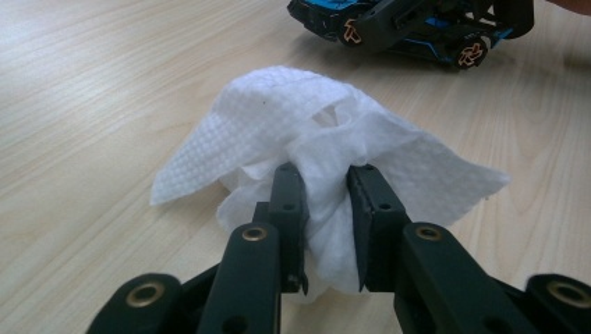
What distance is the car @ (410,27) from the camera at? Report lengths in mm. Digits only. 167
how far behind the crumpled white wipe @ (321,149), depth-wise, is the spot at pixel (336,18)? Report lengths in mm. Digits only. 94
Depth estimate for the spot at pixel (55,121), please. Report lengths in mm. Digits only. 153
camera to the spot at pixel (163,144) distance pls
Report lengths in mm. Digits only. 152
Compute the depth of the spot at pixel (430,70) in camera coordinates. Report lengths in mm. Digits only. 219
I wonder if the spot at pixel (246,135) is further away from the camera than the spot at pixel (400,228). Yes
